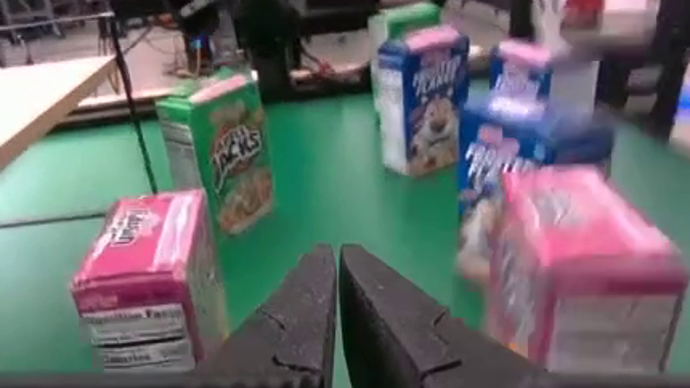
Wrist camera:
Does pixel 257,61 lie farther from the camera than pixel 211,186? Yes.
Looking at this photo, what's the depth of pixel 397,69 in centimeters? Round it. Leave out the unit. 46
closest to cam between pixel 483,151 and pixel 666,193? pixel 483,151
